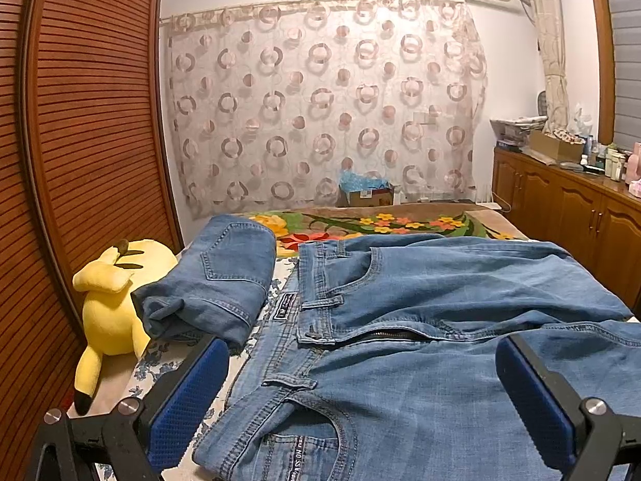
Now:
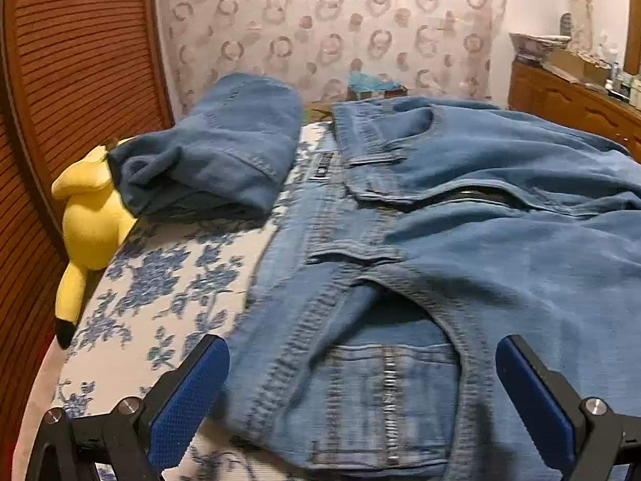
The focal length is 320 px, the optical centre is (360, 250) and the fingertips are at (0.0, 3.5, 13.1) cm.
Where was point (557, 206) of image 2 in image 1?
[457, 334]
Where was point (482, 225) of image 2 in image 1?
[380, 360]
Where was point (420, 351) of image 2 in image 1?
[319, 441]
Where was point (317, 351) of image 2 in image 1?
[260, 436]
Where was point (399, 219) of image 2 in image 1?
[322, 357]
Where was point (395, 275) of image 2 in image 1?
[306, 398]
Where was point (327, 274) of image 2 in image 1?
[270, 394]
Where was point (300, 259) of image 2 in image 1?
[259, 381]
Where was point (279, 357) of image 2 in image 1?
[239, 438]
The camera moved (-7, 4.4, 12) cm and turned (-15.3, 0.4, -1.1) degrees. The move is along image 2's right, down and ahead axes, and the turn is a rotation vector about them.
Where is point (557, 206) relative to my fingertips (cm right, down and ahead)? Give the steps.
Match in image 1: (457, 334)
Lens distortion: too large to triangulate
Estimated depth ≈ 25.4 cm
Right of the camera ≈ 18.2 cm
Down from the camera ≈ -4.1 cm
From the fingertips = (right, down, depth) − fingertips = (18.2, -4.1, 25.4) − (0.0, 3.5, 13.1) = (18.2, -7.6, 12.3) cm
Between the fingers? no
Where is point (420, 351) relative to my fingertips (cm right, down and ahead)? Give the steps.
Match in image 1: (319, 441)
Lens distortion: too large to triangulate
Estimated depth ≈ 15.5 cm
Right of the camera ≈ 3.0 cm
Down from the camera ≈ 5.1 cm
From the fingertips = (right, down, depth) − fingertips = (3.0, 5.1, 15.5) − (0.0, 3.5, 13.1) = (3.0, 1.6, 2.4) cm
Between the fingers? no
